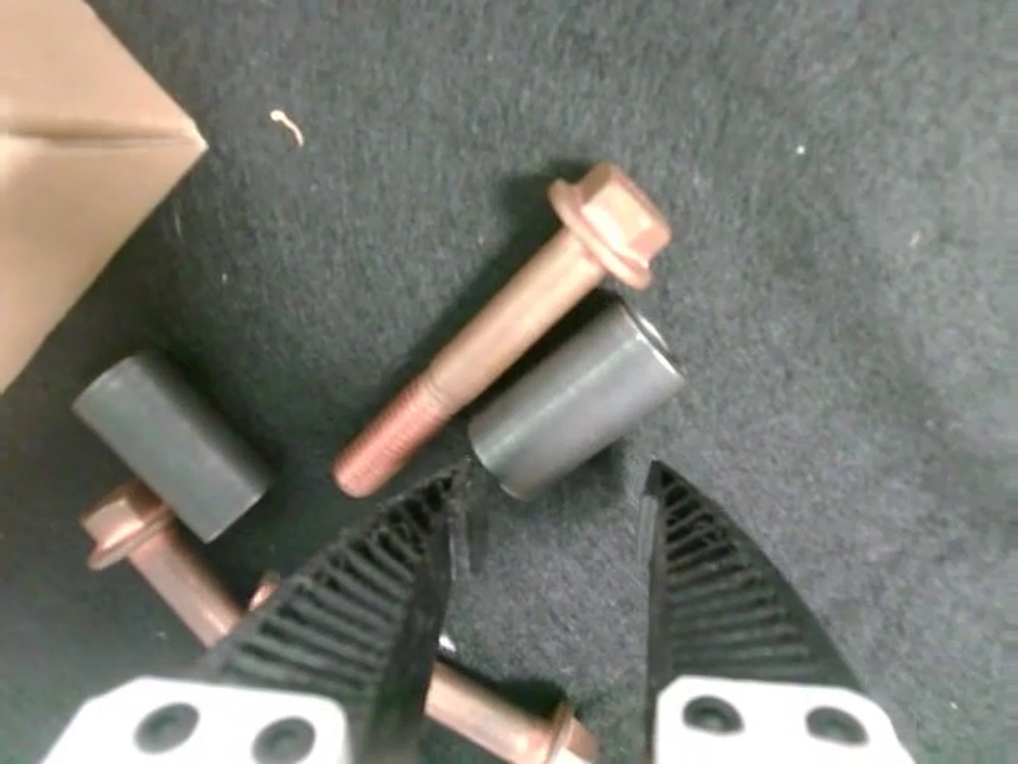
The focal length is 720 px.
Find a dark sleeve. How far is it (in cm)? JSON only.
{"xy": [576, 403], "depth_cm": 12.5}
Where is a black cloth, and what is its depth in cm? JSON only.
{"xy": [827, 191], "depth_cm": 11.5}
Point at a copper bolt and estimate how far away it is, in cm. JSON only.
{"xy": [506, 341], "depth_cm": 12.6}
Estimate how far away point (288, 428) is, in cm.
15.3
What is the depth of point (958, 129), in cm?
10.8
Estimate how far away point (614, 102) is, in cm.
11.8
